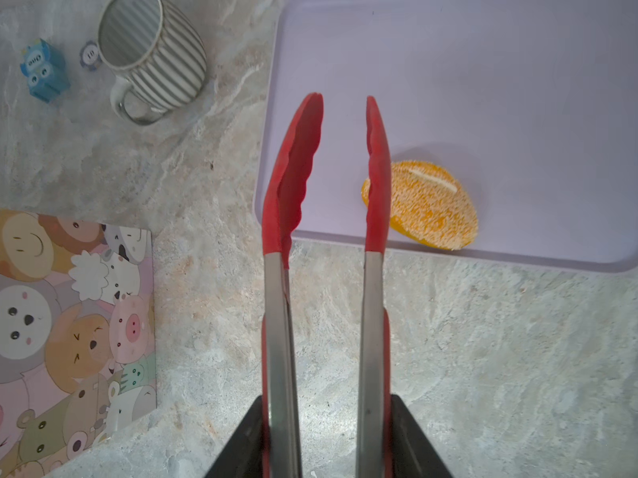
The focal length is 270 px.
> Looking at this photo, what's the depth of the tray @ (496, 83) in centimetres? Just the number.
27.9
> Pixel (334, 60) — depth in centimetres? Just the number.
32.1
> From the camera, how far is pixel (289, 457) in centimetres? Just the number.
7.5
> Can you tell how far pixel (187, 63) is from the camera in centimetres? Just the number.
31.4
> Are the camera and pixel (323, 269) separated by more than 12 centimeters? Yes or no?
yes
> Estimate the distance from the camera to pixel (247, 237). [centimetres] Just the number.
32.2
> So how far away from us is pixel (345, 112) in this picture in centimetres? Just the number.
31.0
